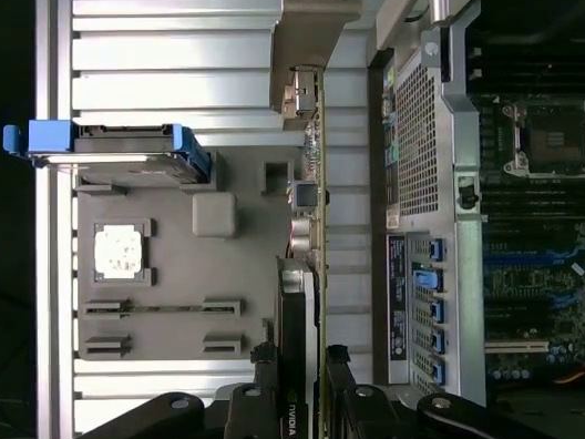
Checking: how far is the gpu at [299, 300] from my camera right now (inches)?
Looks like 5.7 inches.

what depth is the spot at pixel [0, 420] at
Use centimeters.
119.5 centimeters from the camera.

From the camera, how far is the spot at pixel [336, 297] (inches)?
Roughly 17.2 inches from the viewpoint.

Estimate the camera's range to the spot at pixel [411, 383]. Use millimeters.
Roughly 402 millimeters.

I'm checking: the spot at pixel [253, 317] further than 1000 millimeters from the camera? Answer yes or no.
no

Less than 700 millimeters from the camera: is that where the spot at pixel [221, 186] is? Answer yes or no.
yes

